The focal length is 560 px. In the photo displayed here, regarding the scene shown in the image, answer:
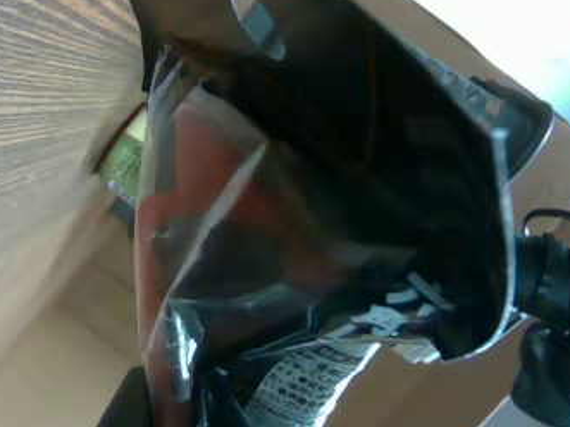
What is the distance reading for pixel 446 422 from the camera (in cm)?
112.8

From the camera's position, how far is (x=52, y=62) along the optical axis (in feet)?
0.508

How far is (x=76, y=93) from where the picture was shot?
199 mm

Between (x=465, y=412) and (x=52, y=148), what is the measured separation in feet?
3.527

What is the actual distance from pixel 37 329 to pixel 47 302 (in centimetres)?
19.5

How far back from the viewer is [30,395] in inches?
29.93

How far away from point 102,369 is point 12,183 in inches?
32.55

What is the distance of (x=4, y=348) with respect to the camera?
62.5 cm

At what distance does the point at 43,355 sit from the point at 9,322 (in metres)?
0.400

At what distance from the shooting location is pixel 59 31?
14.4cm

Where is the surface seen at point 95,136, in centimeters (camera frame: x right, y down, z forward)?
(-10.0, -4.1, 28.3)

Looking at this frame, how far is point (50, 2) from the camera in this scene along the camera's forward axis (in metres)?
0.127

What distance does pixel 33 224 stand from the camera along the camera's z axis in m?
0.291

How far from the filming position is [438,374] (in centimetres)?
110.7

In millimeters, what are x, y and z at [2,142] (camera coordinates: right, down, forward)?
(-88, -22, 161)

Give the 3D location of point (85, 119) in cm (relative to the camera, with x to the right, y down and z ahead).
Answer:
(-9.0, -4.2, 24.0)
